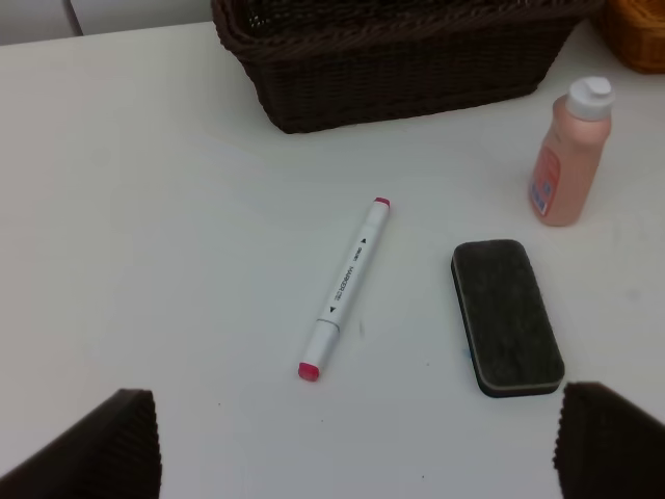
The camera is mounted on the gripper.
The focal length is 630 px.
depth reading for the dark olive-brown basket located at <395, 62> = 20 inches
est. distance the pink bottle located at <566, 156> to the dark olive-brown basket located at <395, 62> = 6 inches
the pink bottle located at <566, 156> depth (from camera) = 17 inches
